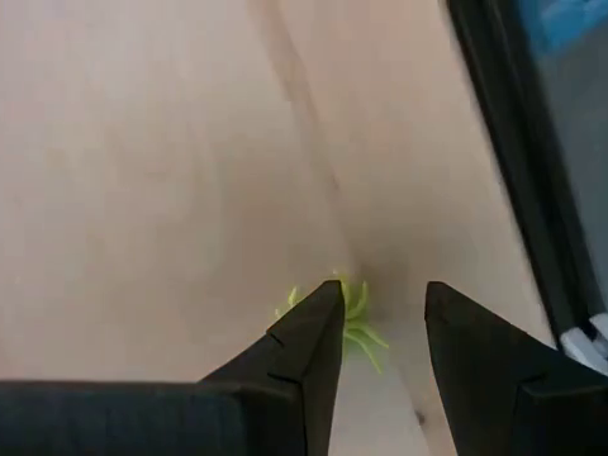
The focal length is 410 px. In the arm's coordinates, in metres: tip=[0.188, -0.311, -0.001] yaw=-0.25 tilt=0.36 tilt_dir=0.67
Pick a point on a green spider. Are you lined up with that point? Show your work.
Green spider: pixel (357, 333)
Going straight down, the gripper lands at: (375, 292)
Offset right in the picture: about -0.005 m
Offset up in the picture: about -0.013 m
Picture right, in the arm's axes = (cos(yaw), sin(yaw)) = (cos(-0.25), sin(-0.25)) = (0.969, -0.247)
Picture up, in the arm's axes = (-sin(yaw), cos(yaw)) = (0.247, 0.969)
Move = offset right * picture right + offset up * picture up = -0.005 * (0.969, -0.247) + (-0.013) * (0.247, 0.969) = (-0.008, -0.011) m
Target = tip + move = (0.188, -0.311) + (-0.008, -0.011) = (0.180, -0.322) m
Distance to move = sqrt((-0.008)^2 + (-0.011)^2) = 0.014 m
Lined up (within 0.02 m)? 0.014 < 0.02, so yes
